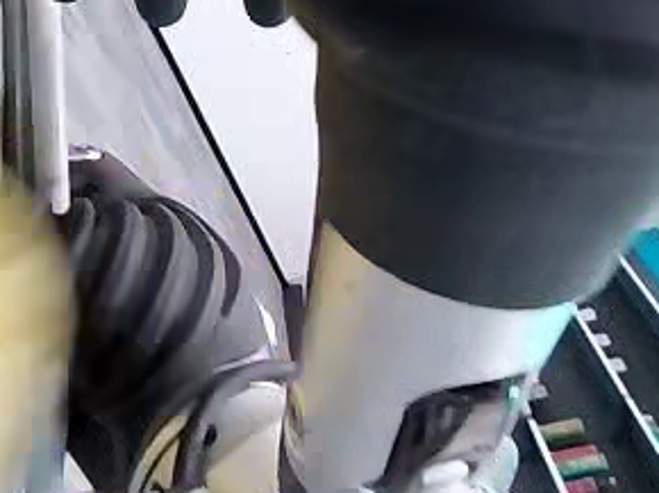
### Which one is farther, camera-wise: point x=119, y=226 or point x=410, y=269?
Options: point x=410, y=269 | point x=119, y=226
point x=119, y=226

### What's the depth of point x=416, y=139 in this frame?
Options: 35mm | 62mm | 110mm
62mm

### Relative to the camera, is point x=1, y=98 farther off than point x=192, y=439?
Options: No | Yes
Yes

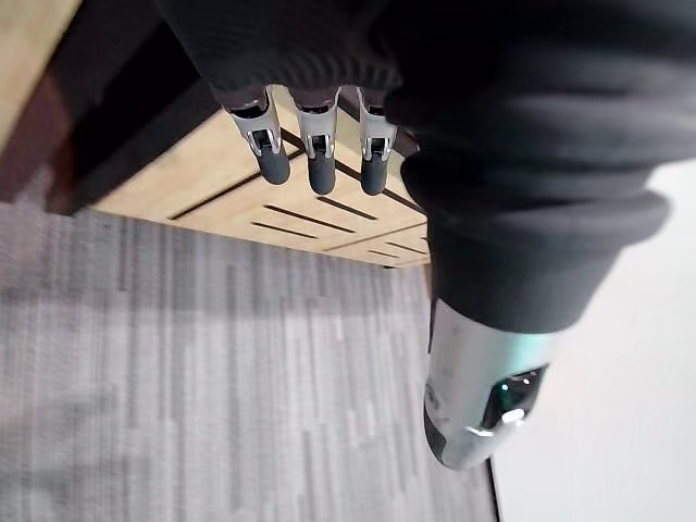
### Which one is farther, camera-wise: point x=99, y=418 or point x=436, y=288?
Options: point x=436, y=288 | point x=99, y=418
point x=99, y=418

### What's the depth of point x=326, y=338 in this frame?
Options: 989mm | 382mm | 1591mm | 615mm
989mm

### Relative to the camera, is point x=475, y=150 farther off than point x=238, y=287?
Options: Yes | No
No

